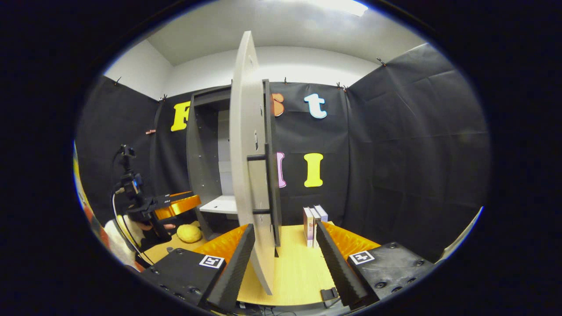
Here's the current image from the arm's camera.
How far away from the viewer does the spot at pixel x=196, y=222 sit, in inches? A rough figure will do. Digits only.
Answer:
37
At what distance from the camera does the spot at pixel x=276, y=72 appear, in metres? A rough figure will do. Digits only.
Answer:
1.17
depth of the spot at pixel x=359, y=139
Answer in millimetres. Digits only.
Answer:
1059
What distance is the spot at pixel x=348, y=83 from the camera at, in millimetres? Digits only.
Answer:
1204
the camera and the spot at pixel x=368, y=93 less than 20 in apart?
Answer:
no
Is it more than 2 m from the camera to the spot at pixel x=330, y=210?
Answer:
no
